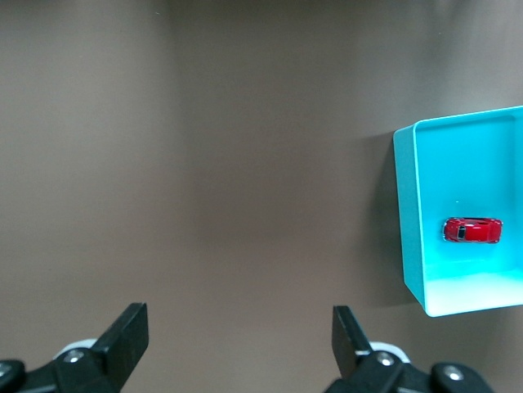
What's the z-distance of the box from the camera? Roughly is fine. Answer: That's 553 mm.
Not the length, the width: how wide is the toy? Roughly is fine. Answer: Approximately 41 mm.
What's the depth to the toy? Roughly is fine. Answer: The depth is 557 mm.
Could you work out the distance between the toy at [471, 230] and the box at [406, 222]? Roughly is fine. Answer: 120 mm
